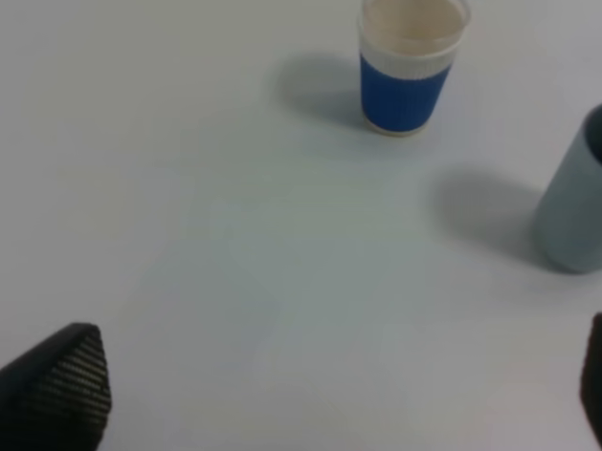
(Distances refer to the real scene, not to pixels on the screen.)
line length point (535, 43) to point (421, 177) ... 209 mm
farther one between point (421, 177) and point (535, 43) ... point (535, 43)
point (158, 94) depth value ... 503 mm
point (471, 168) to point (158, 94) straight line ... 269 mm
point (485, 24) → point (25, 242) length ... 455 mm
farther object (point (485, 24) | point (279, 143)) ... point (485, 24)
